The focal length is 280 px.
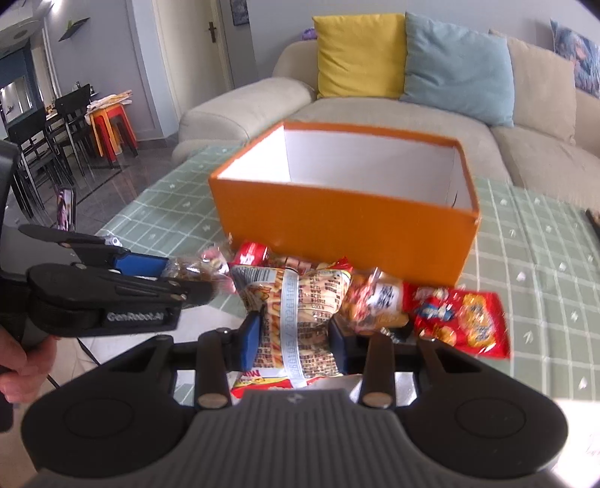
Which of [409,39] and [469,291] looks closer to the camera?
[469,291]

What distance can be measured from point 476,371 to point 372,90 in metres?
1.146

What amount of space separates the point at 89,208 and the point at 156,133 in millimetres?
910

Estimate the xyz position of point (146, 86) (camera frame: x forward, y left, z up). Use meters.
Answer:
(1.754, 1.220, 1.357)

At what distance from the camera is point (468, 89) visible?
724 mm

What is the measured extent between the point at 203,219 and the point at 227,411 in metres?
0.439

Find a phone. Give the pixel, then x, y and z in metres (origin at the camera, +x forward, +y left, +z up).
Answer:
(63, 209), at (0.309, 0.348, 0.066)

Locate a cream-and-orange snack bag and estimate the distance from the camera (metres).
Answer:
(296, 323), 0.129 metres

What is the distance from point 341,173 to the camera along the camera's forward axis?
46.8 cm

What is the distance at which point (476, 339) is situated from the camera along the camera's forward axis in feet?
0.717

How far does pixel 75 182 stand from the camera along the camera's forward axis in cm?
204.8

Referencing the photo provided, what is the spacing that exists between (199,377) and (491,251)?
0.401 m

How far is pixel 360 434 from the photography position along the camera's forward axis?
0.045m

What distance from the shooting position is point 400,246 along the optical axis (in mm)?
263

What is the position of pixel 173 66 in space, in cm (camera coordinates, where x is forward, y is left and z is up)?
(187.5, 107.6, 163.1)

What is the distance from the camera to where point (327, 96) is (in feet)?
3.409

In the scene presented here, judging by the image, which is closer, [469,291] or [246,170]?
[469,291]

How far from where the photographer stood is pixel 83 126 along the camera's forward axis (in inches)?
81.12

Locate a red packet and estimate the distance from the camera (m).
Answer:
(462, 323), 0.234 m

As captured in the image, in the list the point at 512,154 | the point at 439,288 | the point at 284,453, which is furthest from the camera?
the point at 512,154
